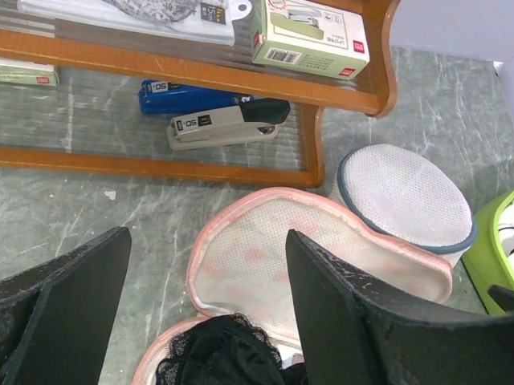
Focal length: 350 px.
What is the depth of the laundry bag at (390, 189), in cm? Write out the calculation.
True size ≈ 16.3 cm
Edges: (339, 166), (476, 229)
Apparent size = √((476 − 339)² + (229 − 166)²) = 151 px
Distance from the camera = focal length × true size ÷ apparent size = 350 × 16.3 ÷ 151 = 37.8 cm
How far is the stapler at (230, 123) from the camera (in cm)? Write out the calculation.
True size ≈ 15.0 cm
Edges: (166, 130), (286, 117)
Apparent size = √((286 − 166)² + (130 − 117)²) = 121 px
Distance from the camera = focal length × true size ÷ apparent size = 350 × 15.0 ÷ 121 = 43.4 cm
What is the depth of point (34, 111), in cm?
40.0
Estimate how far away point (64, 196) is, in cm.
38.8
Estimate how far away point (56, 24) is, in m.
0.274
